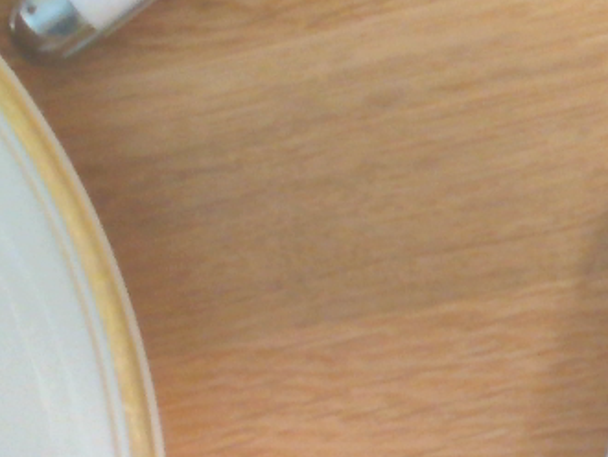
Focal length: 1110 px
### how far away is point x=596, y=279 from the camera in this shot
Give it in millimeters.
~173 mm

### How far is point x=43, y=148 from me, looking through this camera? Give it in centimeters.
~16.4 cm

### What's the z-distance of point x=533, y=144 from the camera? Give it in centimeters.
~17.6 cm

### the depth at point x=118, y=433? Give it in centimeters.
~15.7 cm

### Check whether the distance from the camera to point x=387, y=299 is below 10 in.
yes

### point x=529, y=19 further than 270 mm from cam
no

